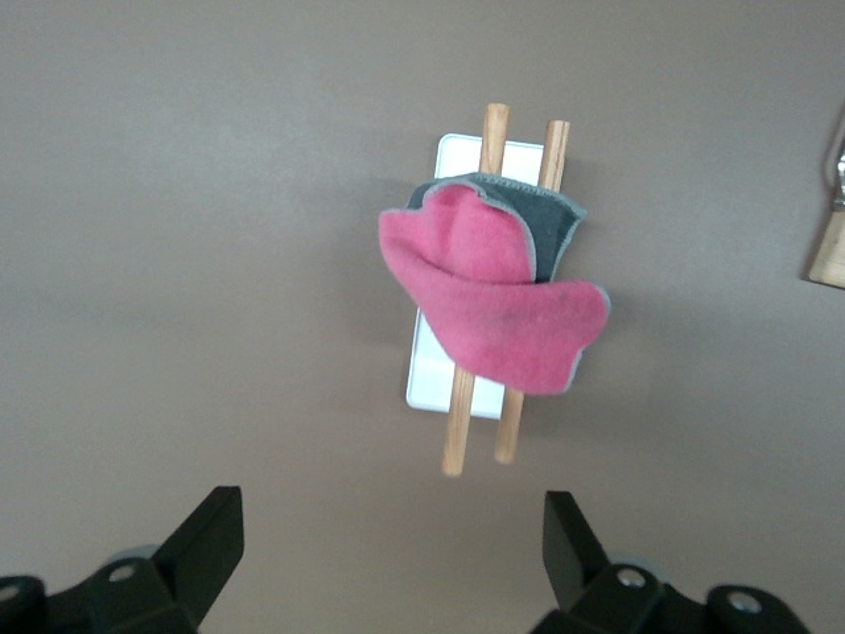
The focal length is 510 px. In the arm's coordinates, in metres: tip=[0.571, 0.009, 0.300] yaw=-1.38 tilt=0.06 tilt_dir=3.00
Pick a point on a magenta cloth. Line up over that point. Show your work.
Magenta cloth: pixel (458, 254)
Where the gripper would land: (422, 344)
Gap right in the image ≈ 0.029 m
Gap up in the image ≈ 0.080 m
Image right, in the arm's axes = (cos(yaw), sin(yaw)) = (cos(-1.38), sin(-1.38)) = (0.190, -0.982)
Image up, in the arm's axes = (-sin(yaw), cos(yaw)) = (0.982, 0.190)
Move = gap right × image right + gap up × image up = 0.029 × (0.190, -0.982) + 0.080 × (0.982, 0.190) = (0.084, -0.013) m
Target = tip + move = (0.571, 0.009) + (0.084, -0.013) = (0.655, -0.004) m
Distance to move = √(0.084² + (-0.013)²) = 0.085 m
Already lined up (within 0.02 m)? 0.085 ≥ 0.02, so no
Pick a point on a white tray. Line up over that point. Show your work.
White tray: pixel (458, 151)
Where the gripper would land: (422, 344)
Gap right in the image ≈ 0.035 m
Gap up in the image ≈ 0.164 m
Image right, in the arm's axes = (cos(yaw), sin(yaw)) = (cos(-1.38), sin(-1.38)) = (0.190, -0.982)
Image up, in the arm's axes = (-sin(yaw), cos(yaw)) = (0.982, 0.190)
Move = gap right × image right + gap up × image up = 0.035 × (0.190, -0.982) + 0.164 × (0.982, 0.190) = (0.168, -0.003) m
Target = tip + move = (0.571, 0.009) + (0.168, -0.003) = (0.739, 0.006) m
Distance to move = √(0.168² + (-0.003)²) = 0.168 m
Already lined up (within 0.02 m)? 0.168 ≥ 0.02, so no
